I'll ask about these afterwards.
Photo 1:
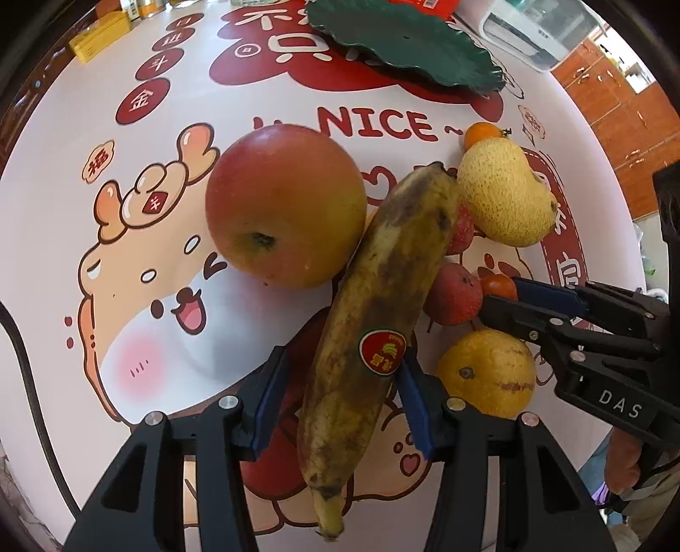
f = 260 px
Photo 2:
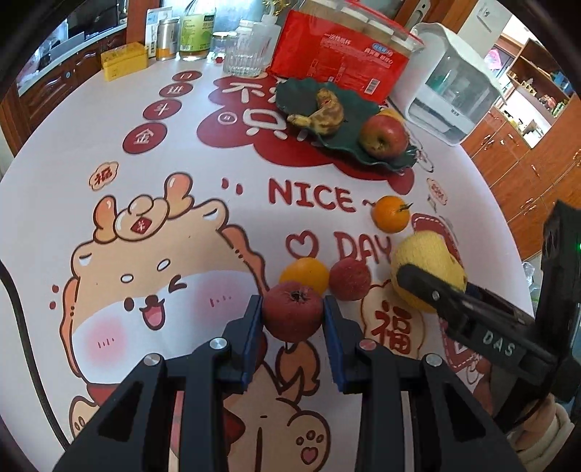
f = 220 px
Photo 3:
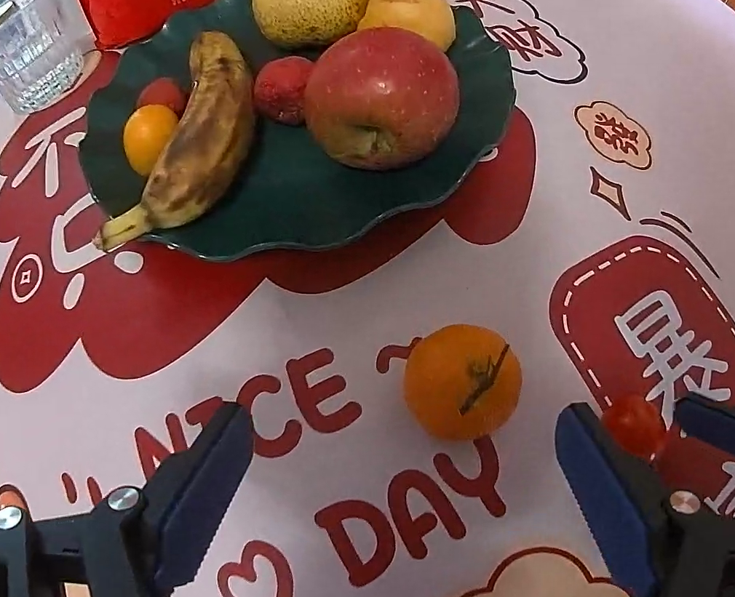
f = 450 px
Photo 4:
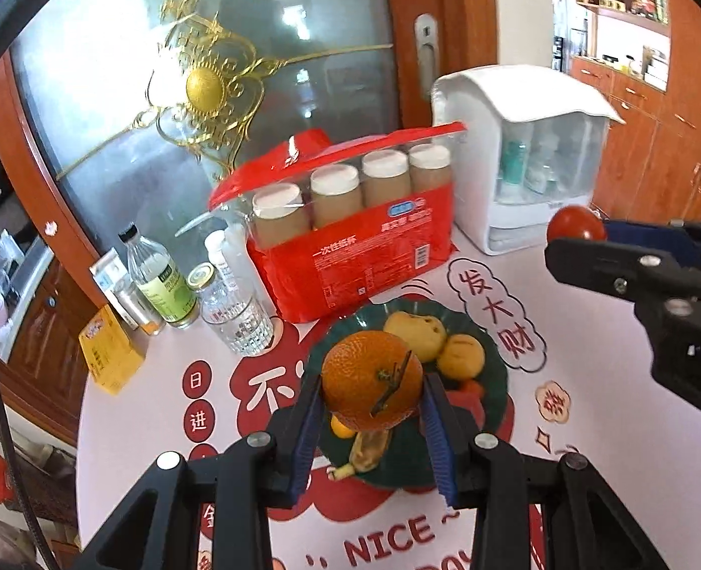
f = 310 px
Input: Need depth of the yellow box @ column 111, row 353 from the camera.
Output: about 39.9 cm
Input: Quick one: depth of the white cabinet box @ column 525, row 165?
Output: about 37.0 cm
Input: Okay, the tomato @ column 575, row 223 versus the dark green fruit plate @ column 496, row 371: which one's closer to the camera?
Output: the tomato
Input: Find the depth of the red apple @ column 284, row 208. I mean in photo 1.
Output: about 8.1 cm
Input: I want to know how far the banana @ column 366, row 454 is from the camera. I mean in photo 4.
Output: about 26.7 cm
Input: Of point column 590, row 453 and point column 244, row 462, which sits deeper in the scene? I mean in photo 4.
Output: point column 590, row 453
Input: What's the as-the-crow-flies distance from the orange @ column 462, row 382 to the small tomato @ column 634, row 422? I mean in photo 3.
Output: about 6.8 cm
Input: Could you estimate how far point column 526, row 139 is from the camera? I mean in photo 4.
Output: about 34.1 cm
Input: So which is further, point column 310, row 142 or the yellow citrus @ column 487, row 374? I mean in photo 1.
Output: the yellow citrus @ column 487, row 374
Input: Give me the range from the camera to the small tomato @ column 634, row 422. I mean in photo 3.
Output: about 13.4 cm
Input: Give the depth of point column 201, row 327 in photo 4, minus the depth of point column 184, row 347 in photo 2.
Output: 34.2 cm
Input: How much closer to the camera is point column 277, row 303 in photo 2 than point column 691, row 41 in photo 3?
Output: 17.7 cm
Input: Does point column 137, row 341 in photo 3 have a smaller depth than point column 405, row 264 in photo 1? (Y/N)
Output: N
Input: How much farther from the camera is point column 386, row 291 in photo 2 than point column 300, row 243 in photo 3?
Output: 3.0 cm
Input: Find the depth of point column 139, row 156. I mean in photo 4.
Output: about 37.6 cm
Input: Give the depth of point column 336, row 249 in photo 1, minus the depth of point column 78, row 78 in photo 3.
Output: -17.5 cm
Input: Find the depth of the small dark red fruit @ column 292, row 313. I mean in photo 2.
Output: about 10.2 cm
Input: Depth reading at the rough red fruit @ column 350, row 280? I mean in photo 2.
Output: about 15.5 cm
